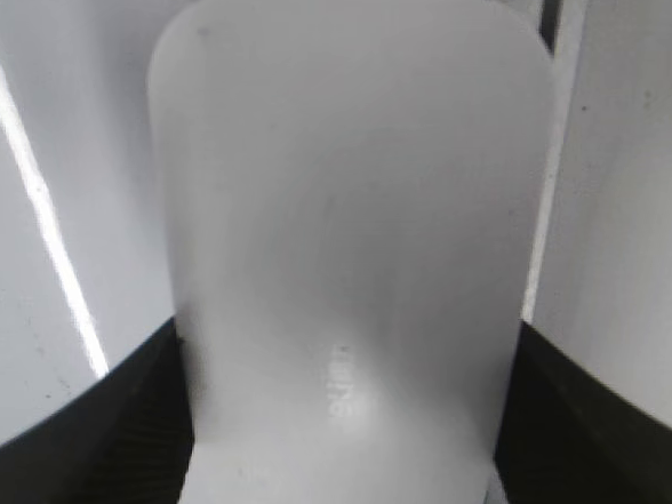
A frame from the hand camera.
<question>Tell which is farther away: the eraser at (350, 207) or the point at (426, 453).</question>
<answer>the point at (426, 453)</answer>
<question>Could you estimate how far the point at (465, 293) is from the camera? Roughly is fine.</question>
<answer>~10 centimetres</answer>
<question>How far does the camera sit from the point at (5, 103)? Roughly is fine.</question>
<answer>~13 centimetres</answer>
